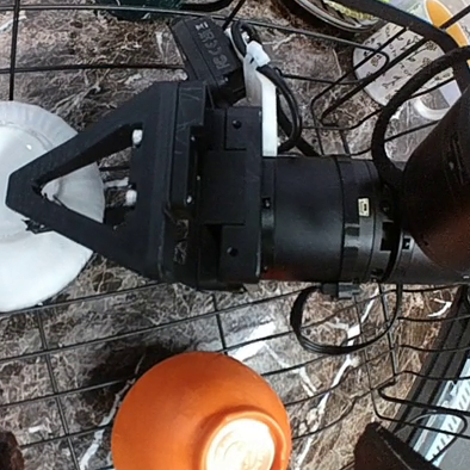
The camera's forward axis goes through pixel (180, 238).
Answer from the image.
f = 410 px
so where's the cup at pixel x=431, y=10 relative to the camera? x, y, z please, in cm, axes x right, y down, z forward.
[25.5, -23.3, 31.8]
